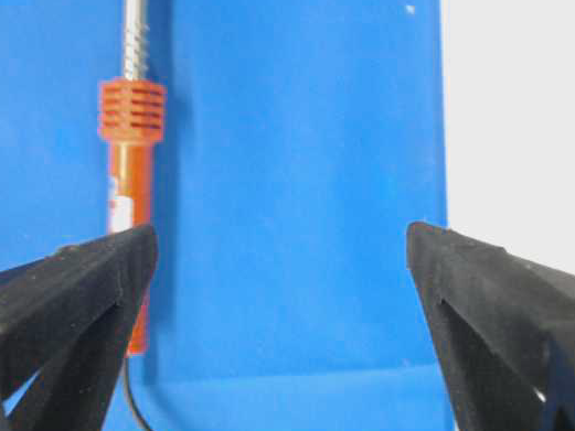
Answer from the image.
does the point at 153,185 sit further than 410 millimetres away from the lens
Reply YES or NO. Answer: NO.
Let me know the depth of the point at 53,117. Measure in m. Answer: 0.291 metres.
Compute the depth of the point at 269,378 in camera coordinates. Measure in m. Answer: 0.303 metres.
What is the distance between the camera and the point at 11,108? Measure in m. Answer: 0.290 metres.
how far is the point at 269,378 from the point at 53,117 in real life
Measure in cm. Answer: 14.0 centimetres.
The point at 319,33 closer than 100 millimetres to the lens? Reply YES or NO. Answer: NO.
